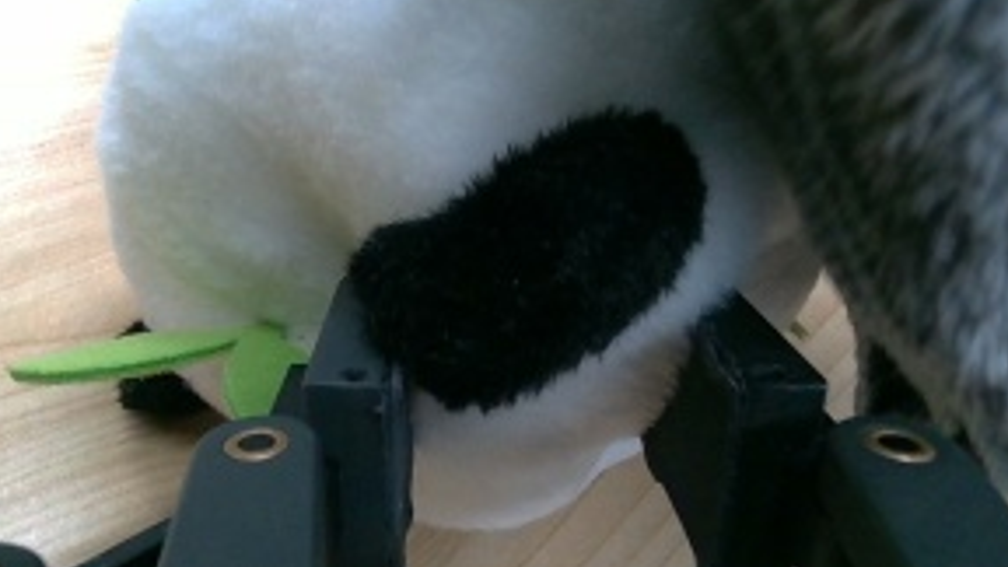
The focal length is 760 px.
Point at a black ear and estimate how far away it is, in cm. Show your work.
Pixel: (505, 285)
Edges: (489, 173), (593, 351)
Span in the image = √((593 − 489)² + (351 − 173)²) = 206 px
Physical span ≈ 2.7 cm
Depth = focal length × physical span / span in the image = 760 × 2.7 / 206 = 10.0 cm
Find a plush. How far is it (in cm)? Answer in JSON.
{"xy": [428, 110], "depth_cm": 9.7}
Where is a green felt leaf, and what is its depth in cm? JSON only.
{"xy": [264, 355], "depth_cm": 11.5}
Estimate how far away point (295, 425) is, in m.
0.07
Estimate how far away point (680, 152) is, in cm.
9.7
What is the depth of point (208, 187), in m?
0.10
